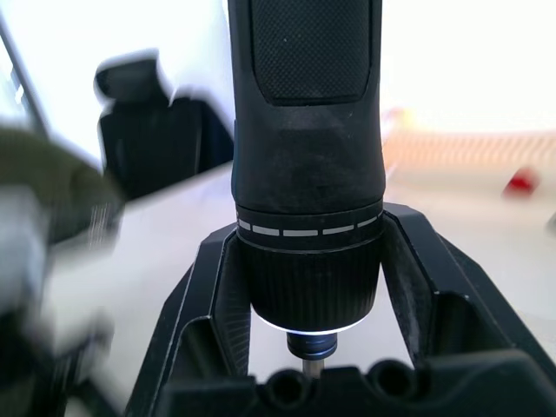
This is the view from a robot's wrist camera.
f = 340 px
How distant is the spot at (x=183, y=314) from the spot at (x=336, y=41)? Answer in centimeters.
5.9 cm
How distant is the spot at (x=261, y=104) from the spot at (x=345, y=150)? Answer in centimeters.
1.9 cm
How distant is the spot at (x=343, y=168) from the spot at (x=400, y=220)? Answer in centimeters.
1.9 cm
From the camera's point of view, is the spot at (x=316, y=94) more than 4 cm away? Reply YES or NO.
YES
